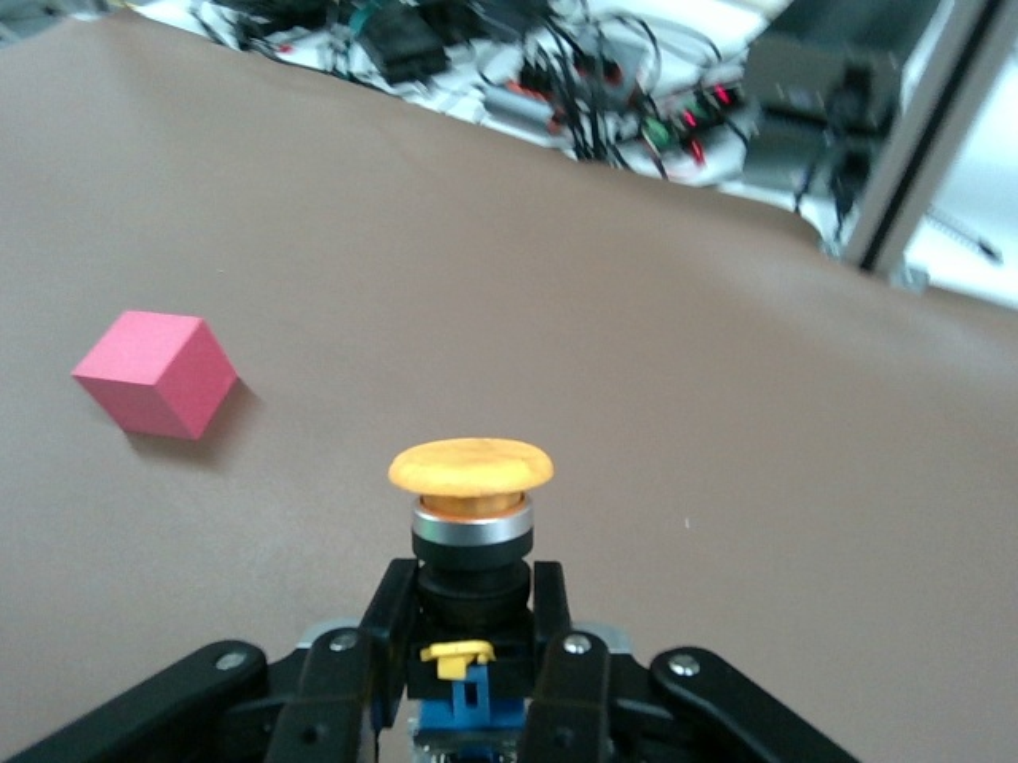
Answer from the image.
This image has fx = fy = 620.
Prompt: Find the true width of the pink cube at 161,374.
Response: Roughly 8.4 cm.

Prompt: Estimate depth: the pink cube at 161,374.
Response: I'd estimate 37.0 cm.

